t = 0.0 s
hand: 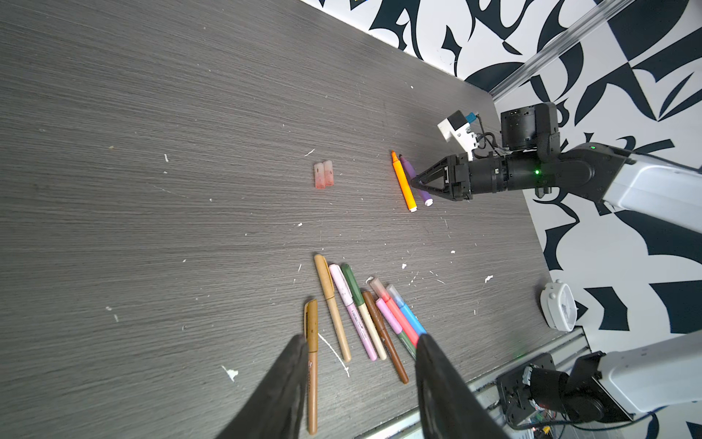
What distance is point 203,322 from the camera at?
Estimated at 26.9 cm.

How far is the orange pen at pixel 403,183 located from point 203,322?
They're about 37.0 cm apart.

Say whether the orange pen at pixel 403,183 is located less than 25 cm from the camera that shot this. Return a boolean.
false

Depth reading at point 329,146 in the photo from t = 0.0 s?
It's roughly 42.9 cm from the lens.

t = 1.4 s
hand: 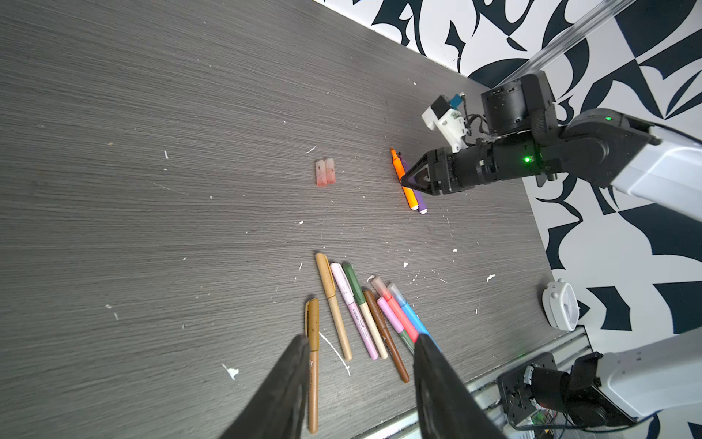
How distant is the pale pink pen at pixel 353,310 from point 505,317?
About 37.0 cm.

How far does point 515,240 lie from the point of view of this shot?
Estimated at 62.9 cm.

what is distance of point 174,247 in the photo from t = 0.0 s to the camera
It's 27.6 cm away.

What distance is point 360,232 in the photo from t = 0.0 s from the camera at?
About 40.7 cm.

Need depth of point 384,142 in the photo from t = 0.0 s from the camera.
50.3 cm, roughly.

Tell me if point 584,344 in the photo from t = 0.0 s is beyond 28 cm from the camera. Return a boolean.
true

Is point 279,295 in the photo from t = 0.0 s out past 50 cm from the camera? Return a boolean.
false

